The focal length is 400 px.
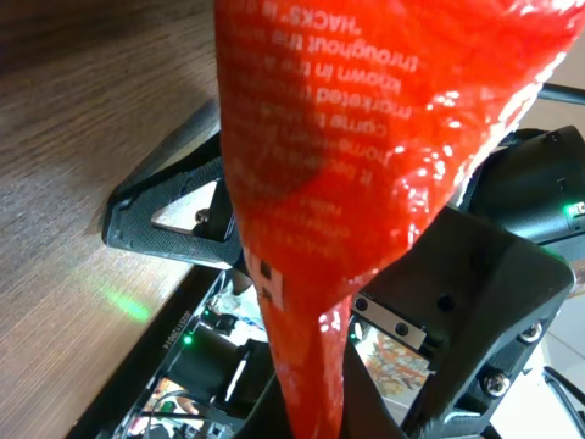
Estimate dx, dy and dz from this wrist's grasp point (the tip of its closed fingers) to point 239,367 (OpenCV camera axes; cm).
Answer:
(-6.1, 11.9, 31.8)

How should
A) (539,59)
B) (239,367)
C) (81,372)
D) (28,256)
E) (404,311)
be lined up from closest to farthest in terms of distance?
(539,59), (28,256), (404,311), (81,372), (239,367)

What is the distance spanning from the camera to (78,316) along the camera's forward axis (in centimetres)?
14.9

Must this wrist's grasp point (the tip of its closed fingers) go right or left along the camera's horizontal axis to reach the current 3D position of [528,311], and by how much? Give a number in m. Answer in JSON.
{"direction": "right", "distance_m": 0.061}

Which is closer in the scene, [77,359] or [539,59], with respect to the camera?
[539,59]

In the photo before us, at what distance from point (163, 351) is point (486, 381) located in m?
0.328

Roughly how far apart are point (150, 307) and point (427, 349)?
0.236 m

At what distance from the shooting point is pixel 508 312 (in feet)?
0.356

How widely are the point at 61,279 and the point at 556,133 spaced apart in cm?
22.0

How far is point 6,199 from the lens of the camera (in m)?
0.071

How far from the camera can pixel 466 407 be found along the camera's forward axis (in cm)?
12.5

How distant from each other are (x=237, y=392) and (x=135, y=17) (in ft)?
1.245

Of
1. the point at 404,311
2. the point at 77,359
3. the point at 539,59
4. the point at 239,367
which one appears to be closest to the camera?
the point at 539,59

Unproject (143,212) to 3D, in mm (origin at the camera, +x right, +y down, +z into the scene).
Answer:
(-46, -2, 127)

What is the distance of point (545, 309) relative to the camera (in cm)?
11.1

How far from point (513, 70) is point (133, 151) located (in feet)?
0.299

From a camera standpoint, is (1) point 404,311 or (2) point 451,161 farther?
(1) point 404,311

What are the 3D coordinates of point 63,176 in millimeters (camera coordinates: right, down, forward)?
(-46, -9, 84)

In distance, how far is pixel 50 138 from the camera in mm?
72

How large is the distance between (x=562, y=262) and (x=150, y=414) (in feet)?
1.260

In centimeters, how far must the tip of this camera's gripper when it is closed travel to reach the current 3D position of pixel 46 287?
7.4

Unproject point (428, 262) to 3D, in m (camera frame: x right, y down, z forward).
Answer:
(0.052, 0.017, 0.148)

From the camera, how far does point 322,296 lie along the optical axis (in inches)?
2.65

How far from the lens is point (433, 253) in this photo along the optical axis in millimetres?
146

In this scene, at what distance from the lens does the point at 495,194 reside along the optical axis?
195 millimetres

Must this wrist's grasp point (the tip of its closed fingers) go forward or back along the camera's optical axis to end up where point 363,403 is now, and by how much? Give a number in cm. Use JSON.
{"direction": "back", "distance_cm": 3.1}

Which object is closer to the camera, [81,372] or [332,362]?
[332,362]
